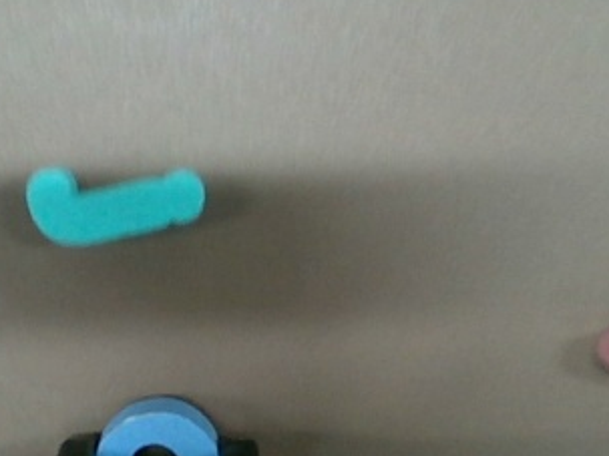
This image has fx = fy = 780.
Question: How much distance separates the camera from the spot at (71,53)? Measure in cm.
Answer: ~14.6 cm

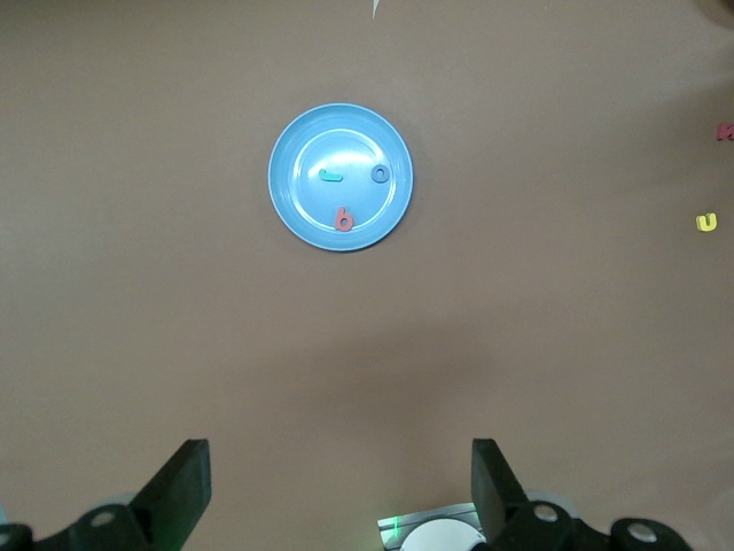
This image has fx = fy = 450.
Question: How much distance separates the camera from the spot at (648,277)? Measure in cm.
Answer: ~64.9 cm

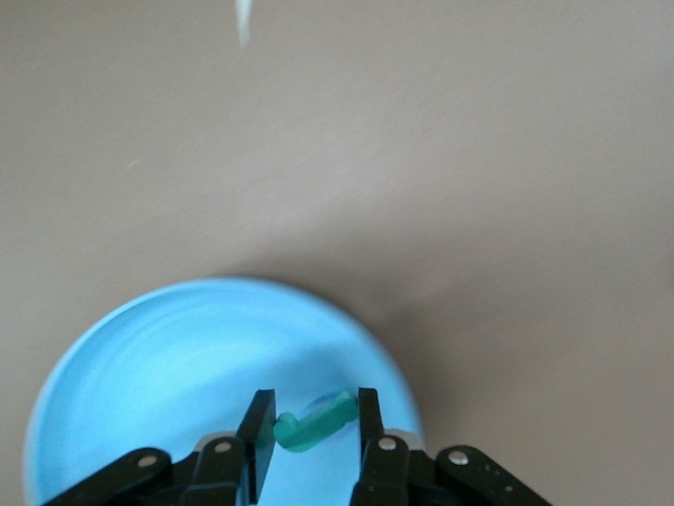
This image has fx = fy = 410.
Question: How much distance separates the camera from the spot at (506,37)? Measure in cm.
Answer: ~21.7 cm

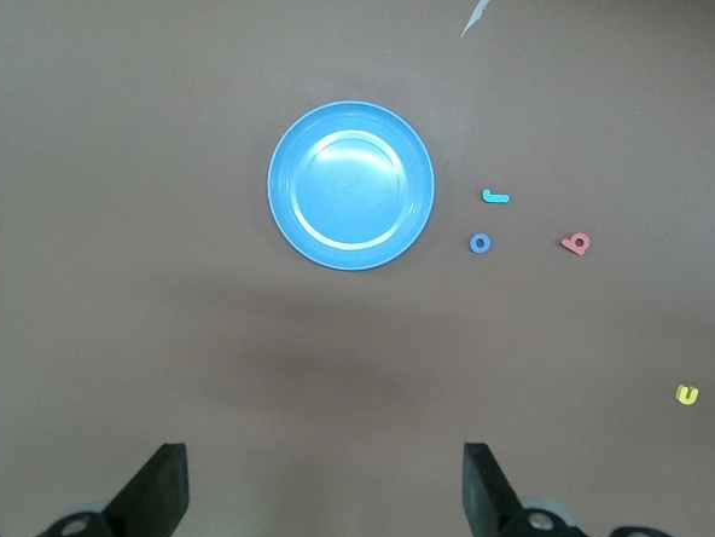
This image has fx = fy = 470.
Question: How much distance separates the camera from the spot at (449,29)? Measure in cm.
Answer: ~55.0 cm

